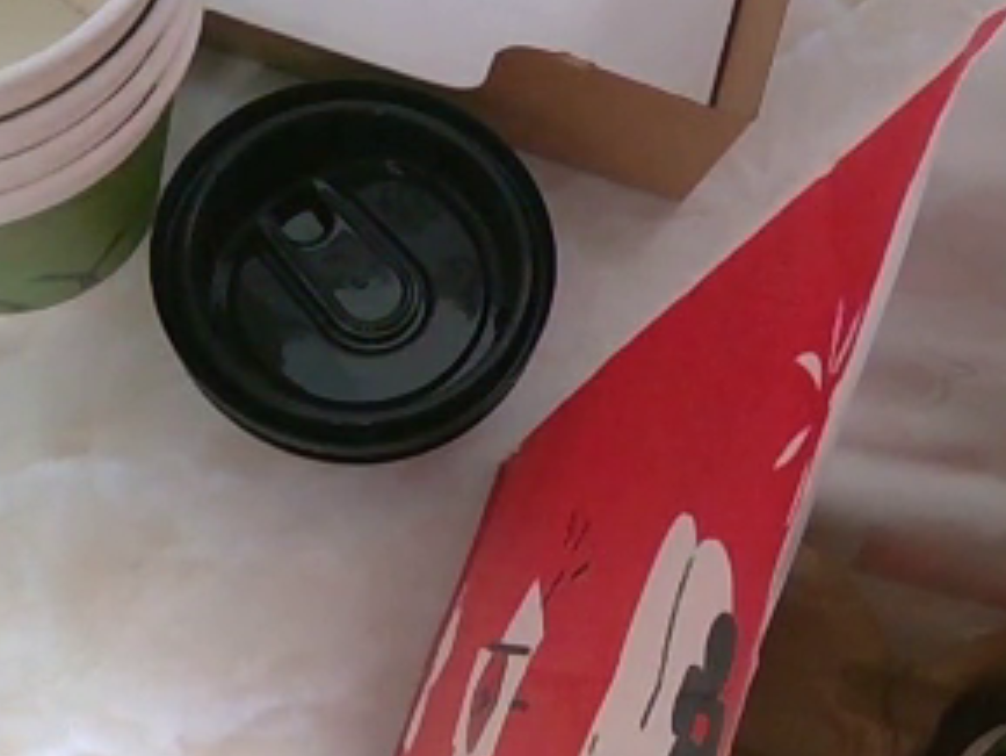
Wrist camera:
Toward the black lid: must the cardboard box at pixel [565, 109] shift left or right in the frame?
Answer:
left
If someone slid the cardboard box at pixel [565, 109] over to the black lid, would it travel up or down in the frame?
Answer:
down
